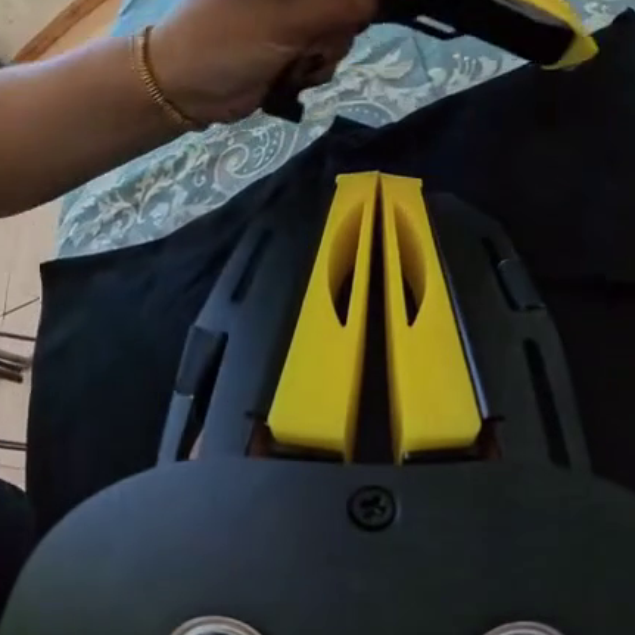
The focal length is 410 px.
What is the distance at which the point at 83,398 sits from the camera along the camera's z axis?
33.9cm

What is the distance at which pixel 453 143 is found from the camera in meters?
0.229

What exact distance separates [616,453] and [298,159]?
10.95 inches

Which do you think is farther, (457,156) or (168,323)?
(168,323)

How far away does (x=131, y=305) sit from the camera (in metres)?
0.338

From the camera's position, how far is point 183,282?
320 mm

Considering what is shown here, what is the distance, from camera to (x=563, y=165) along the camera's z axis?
19.6cm

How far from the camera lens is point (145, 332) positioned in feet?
1.064

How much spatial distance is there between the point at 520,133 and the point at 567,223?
0.063 metres

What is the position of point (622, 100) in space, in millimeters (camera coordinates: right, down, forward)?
(186, -120, 179)

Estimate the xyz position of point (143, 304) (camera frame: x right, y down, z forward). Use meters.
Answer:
(-0.143, -0.005, 0.332)

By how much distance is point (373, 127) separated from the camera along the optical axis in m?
0.264

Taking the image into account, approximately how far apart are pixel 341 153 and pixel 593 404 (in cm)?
22.1

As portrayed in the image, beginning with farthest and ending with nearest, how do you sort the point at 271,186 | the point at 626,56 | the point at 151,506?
the point at 271,186
the point at 626,56
the point at 151,506

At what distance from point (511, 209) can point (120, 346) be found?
0.313 meters

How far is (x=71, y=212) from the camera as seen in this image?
42.9 cm

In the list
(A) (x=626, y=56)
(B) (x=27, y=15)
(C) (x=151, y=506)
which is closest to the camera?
(C) (x=151, y=506)

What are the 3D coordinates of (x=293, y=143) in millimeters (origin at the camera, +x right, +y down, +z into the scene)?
(-21, -136, 309)

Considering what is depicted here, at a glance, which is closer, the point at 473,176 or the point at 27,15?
the point at 473,176

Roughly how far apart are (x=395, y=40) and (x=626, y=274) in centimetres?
26.2

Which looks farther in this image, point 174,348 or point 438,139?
point 174,348

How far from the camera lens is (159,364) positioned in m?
0.310
